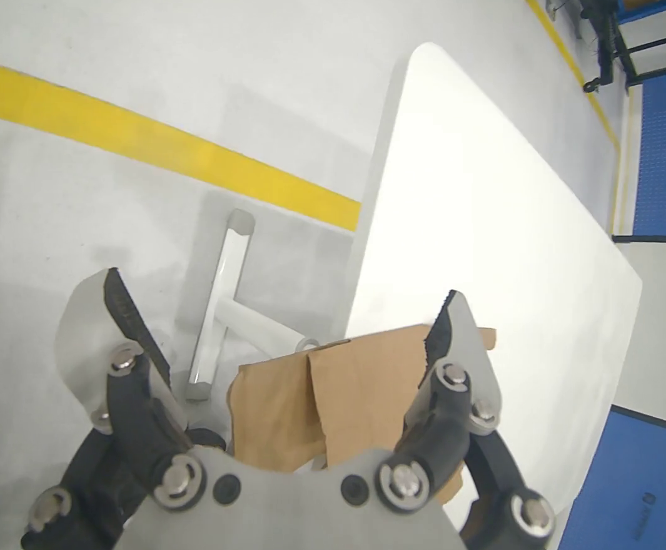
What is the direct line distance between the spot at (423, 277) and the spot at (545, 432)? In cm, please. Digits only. 46.5
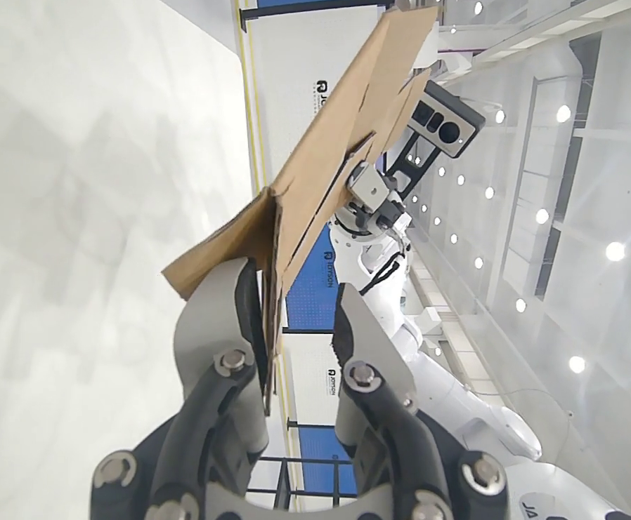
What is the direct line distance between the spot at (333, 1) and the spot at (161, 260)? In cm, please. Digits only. 308.8
